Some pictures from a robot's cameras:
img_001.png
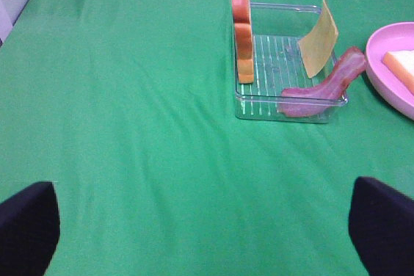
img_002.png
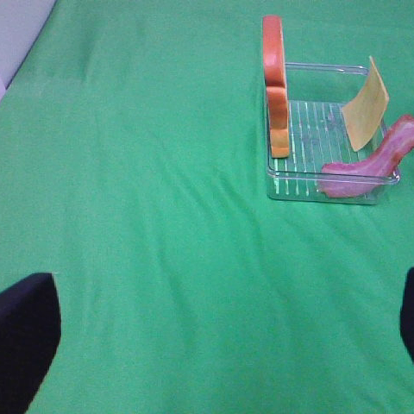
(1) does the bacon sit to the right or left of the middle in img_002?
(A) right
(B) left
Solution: (A)
